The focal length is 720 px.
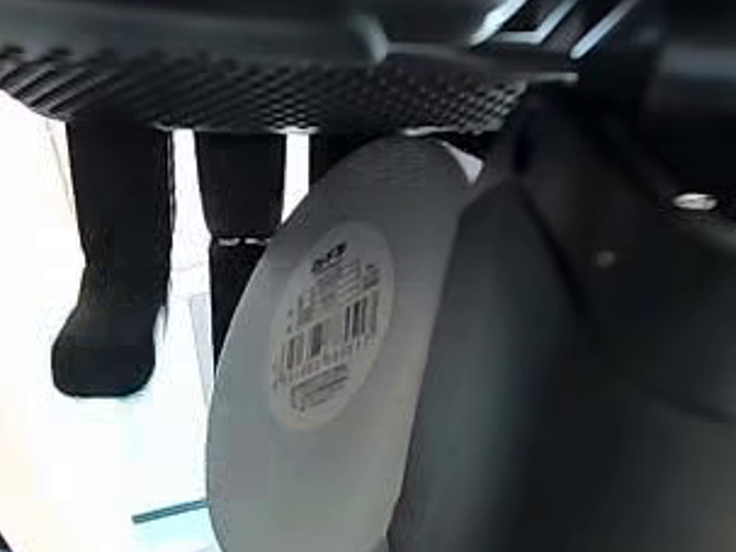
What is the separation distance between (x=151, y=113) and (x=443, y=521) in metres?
0.067

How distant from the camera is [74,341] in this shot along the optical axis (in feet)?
0.456

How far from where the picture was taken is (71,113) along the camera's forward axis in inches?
3.86

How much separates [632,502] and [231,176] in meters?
0.109

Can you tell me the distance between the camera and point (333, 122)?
102mm

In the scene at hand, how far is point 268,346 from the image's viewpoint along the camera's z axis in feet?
0.359

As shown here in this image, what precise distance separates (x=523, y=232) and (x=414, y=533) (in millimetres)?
32

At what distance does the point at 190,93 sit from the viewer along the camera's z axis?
0.288 feet

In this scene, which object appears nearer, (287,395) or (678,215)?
(678,215)

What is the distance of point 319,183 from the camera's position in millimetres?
116

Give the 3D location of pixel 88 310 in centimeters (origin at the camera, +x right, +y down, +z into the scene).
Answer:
(-5.5, 0.7, 14.1)

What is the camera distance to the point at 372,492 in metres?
0.082

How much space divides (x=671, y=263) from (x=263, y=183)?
106mm

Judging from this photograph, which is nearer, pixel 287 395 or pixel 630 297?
pixel 630 297

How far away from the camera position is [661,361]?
4.5cm

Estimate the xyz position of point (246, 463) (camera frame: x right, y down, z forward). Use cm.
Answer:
(-1.8, 2.8, 10.6)

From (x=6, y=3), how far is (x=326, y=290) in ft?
0.188

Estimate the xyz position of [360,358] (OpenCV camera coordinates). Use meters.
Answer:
(-0.001, 0.010, 0.089)

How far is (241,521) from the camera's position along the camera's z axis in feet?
0.339
